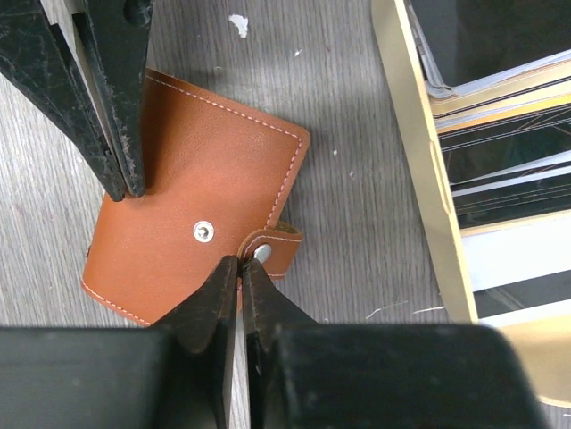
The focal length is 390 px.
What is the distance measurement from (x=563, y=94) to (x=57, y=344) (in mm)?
165

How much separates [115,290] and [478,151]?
0.155 metres

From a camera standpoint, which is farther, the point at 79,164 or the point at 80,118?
the point at 79,164

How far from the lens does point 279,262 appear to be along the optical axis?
0.526 feet

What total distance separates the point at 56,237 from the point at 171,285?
74mm

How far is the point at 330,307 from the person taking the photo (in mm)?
186

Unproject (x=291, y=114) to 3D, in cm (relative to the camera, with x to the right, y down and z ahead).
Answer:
(0.2, -4.3, 16.9)

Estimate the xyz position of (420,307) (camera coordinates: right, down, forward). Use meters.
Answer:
(0.062, 0.043, 0.185)

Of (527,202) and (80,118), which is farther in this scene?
(527,202)

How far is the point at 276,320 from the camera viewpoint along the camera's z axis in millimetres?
85

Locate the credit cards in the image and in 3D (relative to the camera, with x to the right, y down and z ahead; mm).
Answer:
[533, 117], at (85, -34, 143)

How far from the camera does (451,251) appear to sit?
0.140 metres

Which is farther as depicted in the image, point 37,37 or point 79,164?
point 79,164

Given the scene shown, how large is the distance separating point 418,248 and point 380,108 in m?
0.064

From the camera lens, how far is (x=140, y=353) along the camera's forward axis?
0.105 ft

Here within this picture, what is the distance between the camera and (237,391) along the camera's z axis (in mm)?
197

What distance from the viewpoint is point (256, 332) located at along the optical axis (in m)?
0.076

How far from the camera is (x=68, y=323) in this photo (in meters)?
0.192

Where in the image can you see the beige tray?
(407,134)

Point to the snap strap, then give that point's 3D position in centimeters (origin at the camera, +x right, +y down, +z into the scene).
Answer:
[285, 253], at (-0.1, 1.6, 15.9)
